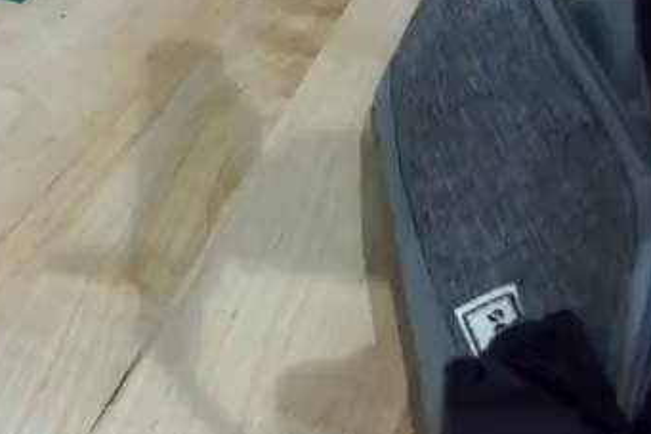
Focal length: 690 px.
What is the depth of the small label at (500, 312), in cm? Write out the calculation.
Real span ≈ 1.8 cm
Opposite edges: (465, 332), (520, 302)
Span in the image = √((520 - 465)² + (332 - 302)²) = 63 px
Distance from the camera = focal length · real span / span in the image = 690 · 1.8 / 63 = 19.7 cm
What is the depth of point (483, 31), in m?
0.224
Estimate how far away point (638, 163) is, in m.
0.187
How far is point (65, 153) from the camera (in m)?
0.274
